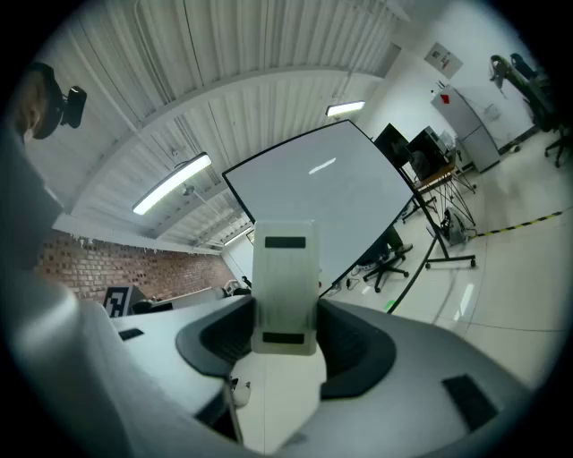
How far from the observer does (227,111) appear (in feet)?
4.53

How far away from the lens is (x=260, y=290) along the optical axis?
0.09m

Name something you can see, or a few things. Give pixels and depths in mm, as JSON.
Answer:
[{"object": "whiteboard", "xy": [340, 201], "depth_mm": 842}, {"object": "eraser", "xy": [286, 286], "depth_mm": 93}]

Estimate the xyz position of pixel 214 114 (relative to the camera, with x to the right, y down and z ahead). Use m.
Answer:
(-0.885, -1.432, 1.303)

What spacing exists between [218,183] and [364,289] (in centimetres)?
319.3

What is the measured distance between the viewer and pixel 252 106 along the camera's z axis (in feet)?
5.01

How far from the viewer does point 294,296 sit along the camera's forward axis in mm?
91

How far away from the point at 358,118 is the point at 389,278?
4.23 metres

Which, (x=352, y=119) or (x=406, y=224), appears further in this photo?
(x=352, y=119)

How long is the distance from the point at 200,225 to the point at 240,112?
3008 millimetres

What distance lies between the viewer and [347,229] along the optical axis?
80.8cm

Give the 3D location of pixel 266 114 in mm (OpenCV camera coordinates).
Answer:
(-287, -1802, 1778)

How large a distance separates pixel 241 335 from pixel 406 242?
2.60m

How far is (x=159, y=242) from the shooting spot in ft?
7.33

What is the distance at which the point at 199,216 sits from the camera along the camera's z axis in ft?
9.94

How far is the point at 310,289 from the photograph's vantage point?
9.3 cm

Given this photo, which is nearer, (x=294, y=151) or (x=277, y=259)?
(x=277, y=259)

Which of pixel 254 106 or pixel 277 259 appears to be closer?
pixel 277 259
